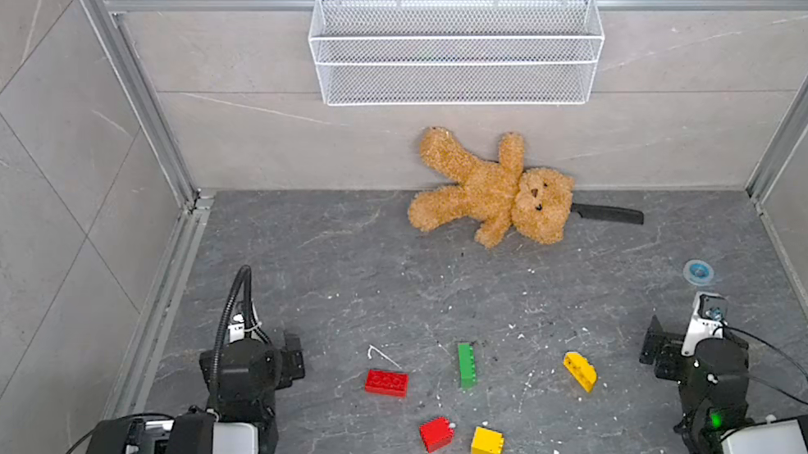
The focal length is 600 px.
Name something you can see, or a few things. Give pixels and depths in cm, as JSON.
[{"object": "brown teddy bear", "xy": [502, 194], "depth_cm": 113.4}, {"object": "blue tape roll", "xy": [698, 273], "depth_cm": 110.3}, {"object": "black comb", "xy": [613, 214], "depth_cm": 119.6}]
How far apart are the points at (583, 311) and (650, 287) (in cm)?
13.6
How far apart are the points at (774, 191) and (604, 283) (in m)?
0.458
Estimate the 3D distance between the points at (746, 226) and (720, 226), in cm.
5.0
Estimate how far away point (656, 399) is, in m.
0.954
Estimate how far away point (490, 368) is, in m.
0.979
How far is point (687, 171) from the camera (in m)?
1.245
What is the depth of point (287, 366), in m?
0.871
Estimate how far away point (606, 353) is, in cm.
100.3
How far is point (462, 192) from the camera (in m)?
1.147
